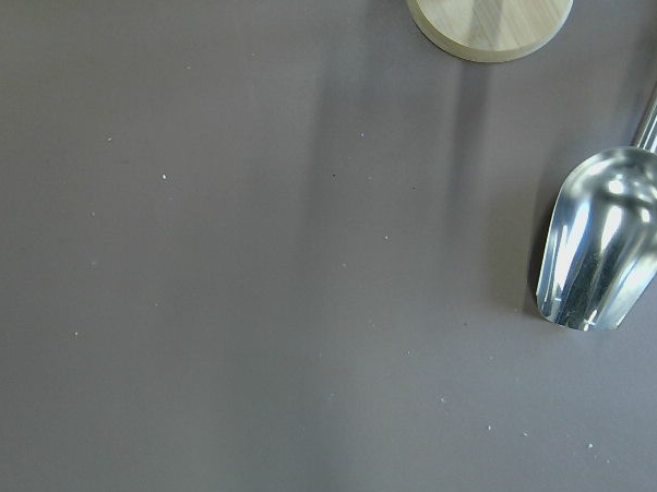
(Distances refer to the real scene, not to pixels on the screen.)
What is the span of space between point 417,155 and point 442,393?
19.9 cm

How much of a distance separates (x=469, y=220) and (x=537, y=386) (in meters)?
0.144

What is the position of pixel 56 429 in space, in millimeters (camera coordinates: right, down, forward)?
(-226, 152, 416)

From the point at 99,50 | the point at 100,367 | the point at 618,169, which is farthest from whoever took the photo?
the point at 99,50

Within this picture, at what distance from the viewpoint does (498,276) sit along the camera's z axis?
420mm

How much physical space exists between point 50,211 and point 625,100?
0.507 metres

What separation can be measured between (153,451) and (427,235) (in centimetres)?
28.8

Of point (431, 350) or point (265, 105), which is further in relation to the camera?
point (265, 105)

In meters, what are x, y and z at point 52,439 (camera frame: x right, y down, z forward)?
(-0.228, 0.160, 0.416)

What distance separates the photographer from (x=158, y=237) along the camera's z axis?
1.420 ft

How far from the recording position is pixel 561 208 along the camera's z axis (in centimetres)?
39.7

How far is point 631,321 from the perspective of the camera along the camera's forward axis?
413mm

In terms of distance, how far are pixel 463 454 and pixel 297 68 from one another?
13.93 inches

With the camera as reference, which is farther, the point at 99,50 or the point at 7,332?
the point at 99,50

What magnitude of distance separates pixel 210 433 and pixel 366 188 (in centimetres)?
24.1

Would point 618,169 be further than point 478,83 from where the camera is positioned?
No

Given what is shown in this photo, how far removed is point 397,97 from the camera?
1.447ft

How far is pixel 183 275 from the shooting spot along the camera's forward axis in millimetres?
428

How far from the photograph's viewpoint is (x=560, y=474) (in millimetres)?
400

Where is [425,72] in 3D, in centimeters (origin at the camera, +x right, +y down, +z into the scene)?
(8.5, -15.2, 44.3)

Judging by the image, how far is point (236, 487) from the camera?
0.406m

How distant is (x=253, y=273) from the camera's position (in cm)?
42.6

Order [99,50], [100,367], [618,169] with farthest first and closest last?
[99,50] → [100,367] → [618,169]
